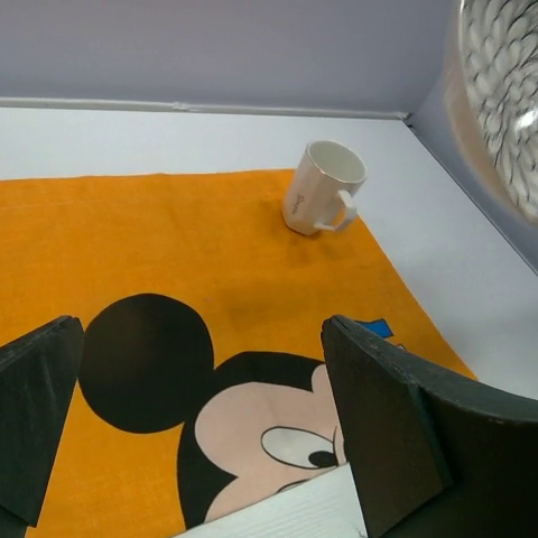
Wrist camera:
**Question:** distance left right from fingers to the white mug near column 319, row 206, in mm? Return JSON. Use signs: + is right.
**Answer:** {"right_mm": 134}

**Question:** Project the fingertip-to-white mug near column 319, row 206 vector onto the approach axis: how long is it, in mm? Return JSON.
**Answer:** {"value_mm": 335}

